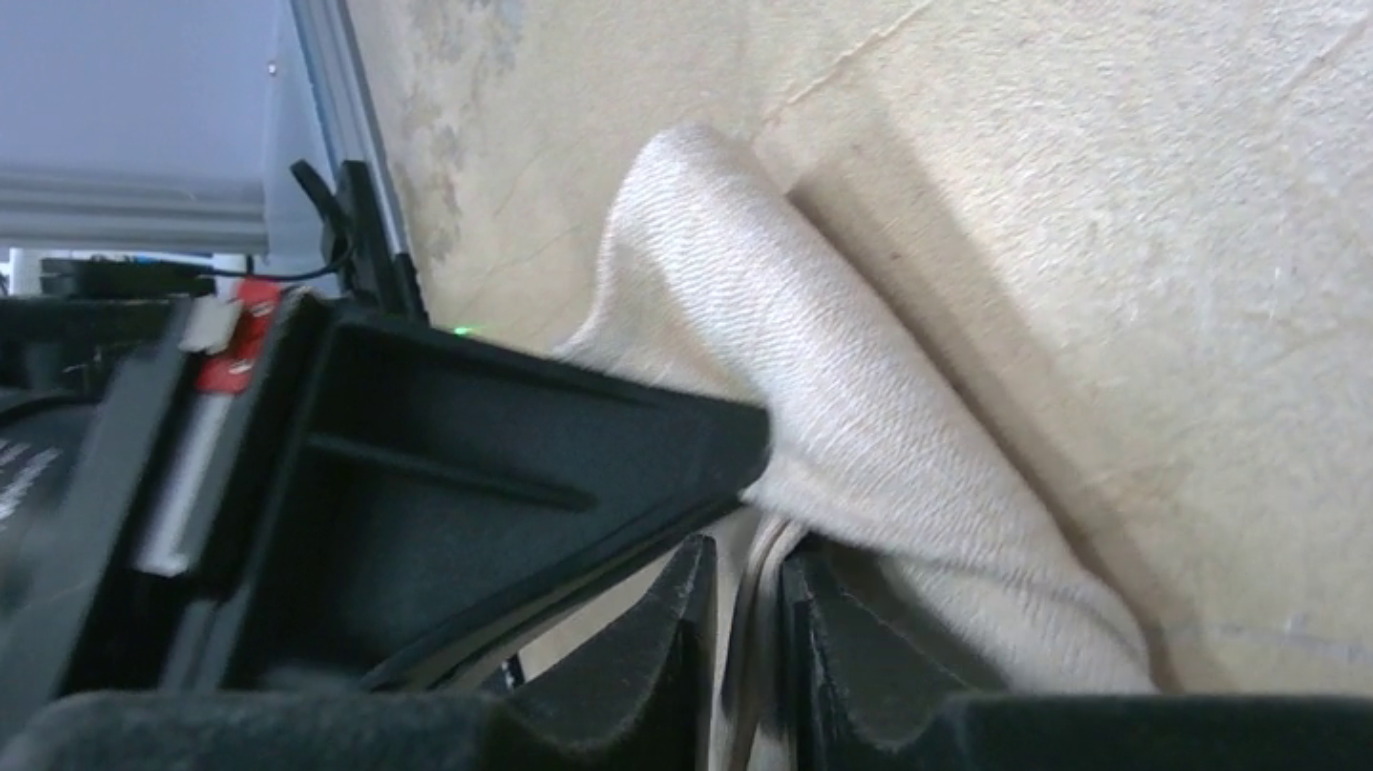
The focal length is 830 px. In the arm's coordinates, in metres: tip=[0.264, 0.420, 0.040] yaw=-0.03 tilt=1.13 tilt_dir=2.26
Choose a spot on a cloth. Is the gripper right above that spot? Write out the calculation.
Cloth: at (738, 315)
Where the gripper would land: (747, 548)
Offset right in the image ≈ 0.004 m
Offset up in the image ≈ 0.041 m
Image right, in the arm's axes = (cos(yaw), sin(yaw)) = (cos(-0.03), sin(-0.03)) = (1.000, -0.030)
Image up, in the arm's axes = (-sin(yaw), cos(yaw)) = (0.030, 1.000)
Move = offset right × image right + offset up × image up = 0.004 × (1.000, -0.030) + 0.041 × (0.030, 1.000) = (0.005, 0.041) m
New position = tip + move = (0.264, 0.420) + (0.005, 0.041) = (0.269, 0.461) m
Length of the move = √(0.005² + 0.041²) = 0.041 m
Lined up (within 0.02 m)? 0.041 ≥ 0.02, so no
